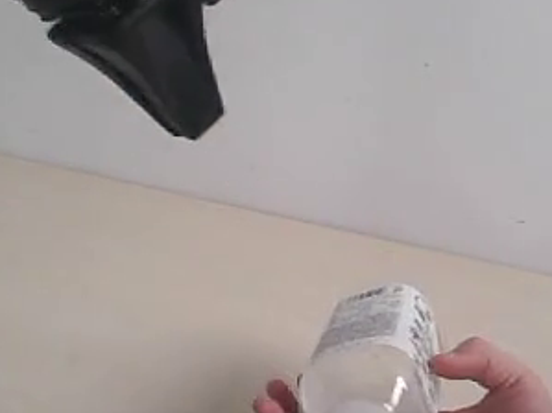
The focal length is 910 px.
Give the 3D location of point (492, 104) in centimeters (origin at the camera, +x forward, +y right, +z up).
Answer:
(74.9, 17.6, 8.3)

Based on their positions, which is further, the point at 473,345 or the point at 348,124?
the point at 348,124

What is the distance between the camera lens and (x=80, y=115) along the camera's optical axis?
946 mm

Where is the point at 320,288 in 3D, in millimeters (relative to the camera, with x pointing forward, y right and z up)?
(762, 37, -69)

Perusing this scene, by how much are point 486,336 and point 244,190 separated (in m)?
0.299

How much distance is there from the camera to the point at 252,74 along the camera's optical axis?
834mm

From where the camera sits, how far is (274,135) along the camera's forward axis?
2.802ft

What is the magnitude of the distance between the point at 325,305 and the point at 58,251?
0.251 meters

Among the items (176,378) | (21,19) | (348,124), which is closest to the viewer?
(176,378)

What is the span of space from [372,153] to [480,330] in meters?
0.194

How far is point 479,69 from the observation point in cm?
74.0

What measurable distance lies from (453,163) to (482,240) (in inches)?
3.02

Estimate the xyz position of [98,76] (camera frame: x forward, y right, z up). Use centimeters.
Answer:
(91.1, -17.7, 13.0)

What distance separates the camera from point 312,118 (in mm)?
828

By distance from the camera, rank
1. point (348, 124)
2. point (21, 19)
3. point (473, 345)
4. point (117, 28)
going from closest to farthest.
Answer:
1. point (117, 28)
2. point (473, 345)
3. point (348, 124)
4. point (21, 19)

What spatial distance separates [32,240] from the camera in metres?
0.829

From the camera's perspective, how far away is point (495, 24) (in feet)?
2.359

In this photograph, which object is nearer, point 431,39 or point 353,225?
point 431,39

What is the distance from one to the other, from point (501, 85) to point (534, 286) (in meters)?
0.172

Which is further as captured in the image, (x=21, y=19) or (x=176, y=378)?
(x=21, y=19)

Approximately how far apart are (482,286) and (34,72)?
505 mm

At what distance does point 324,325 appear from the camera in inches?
28.02

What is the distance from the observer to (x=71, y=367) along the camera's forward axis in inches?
25.65
